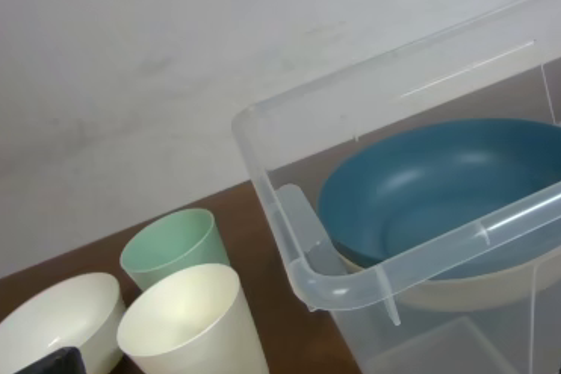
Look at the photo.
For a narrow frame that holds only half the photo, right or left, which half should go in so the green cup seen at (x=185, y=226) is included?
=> left
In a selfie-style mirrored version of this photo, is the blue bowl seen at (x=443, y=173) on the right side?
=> no
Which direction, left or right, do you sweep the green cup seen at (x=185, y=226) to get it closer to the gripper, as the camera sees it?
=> right
